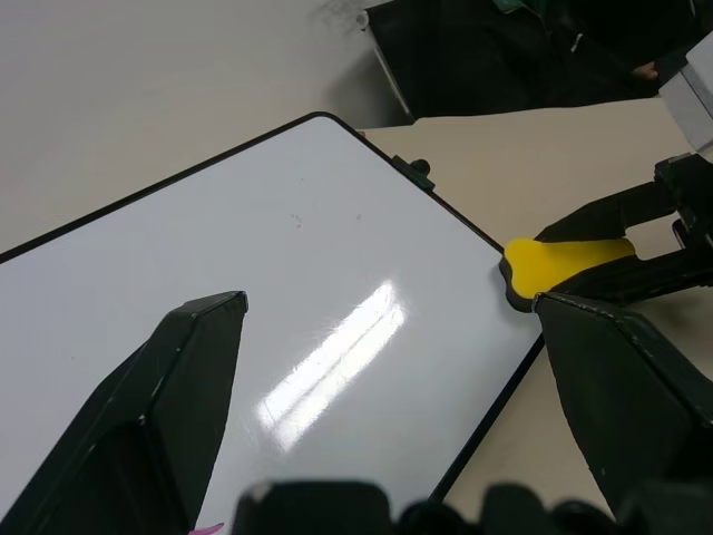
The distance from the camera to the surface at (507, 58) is 32.1 in.
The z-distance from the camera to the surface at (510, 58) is 32.1 in.
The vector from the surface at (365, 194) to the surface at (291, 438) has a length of 6.4 in.
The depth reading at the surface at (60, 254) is 8.0 in.
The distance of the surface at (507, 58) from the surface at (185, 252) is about 31.5 in.
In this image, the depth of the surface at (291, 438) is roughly 7.6 in.
